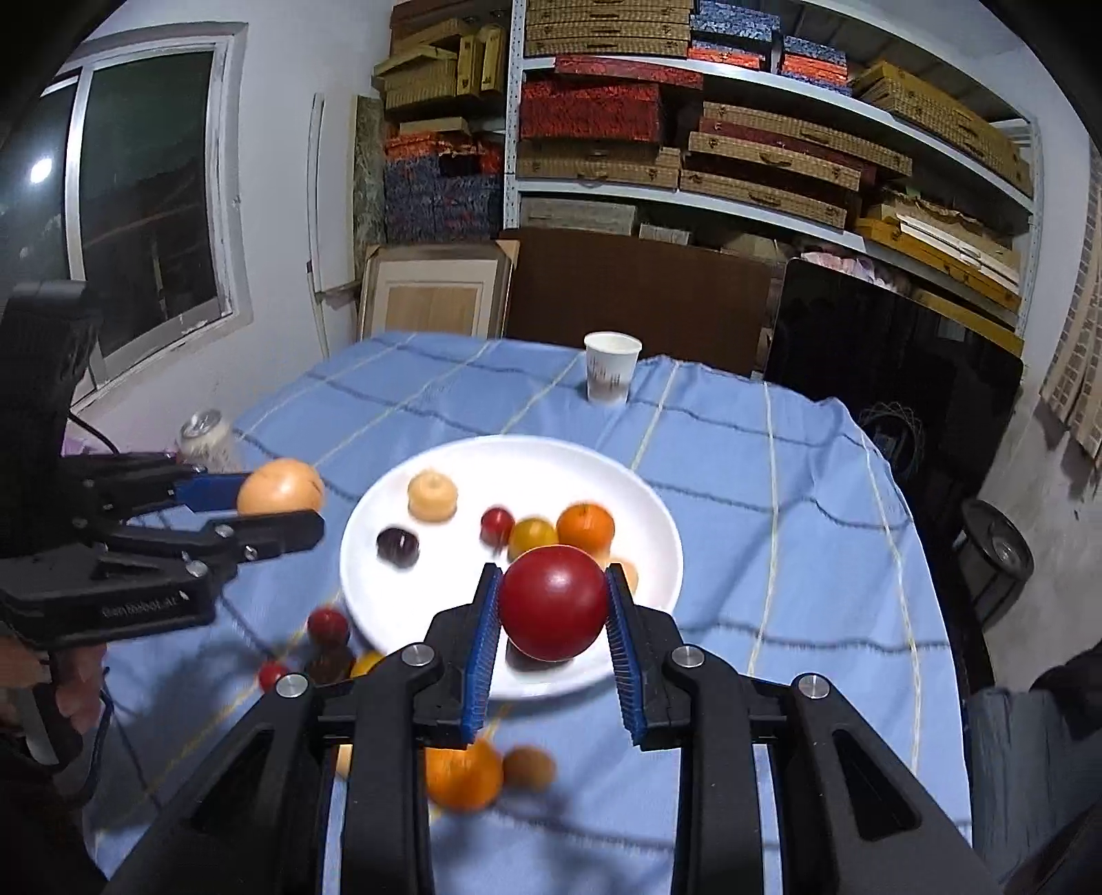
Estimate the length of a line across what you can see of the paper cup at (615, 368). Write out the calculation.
Real size ~ 6.0 cm
Endpoints: (587, 368), (634, 368)
Size in pixels = 634 - 587 = 47 px
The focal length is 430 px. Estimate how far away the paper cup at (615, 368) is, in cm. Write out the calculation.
Depth = focal length * real size / size in pixels = 430 * 6.0 / 47 = 54.9 cm
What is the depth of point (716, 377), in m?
0.64
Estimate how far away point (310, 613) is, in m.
0.25
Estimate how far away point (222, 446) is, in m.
0.34
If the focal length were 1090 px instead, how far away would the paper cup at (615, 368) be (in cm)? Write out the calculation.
Depth = focal length * real size / size in pixels = 1090 * 6.0 / 47 = 139.1 cm
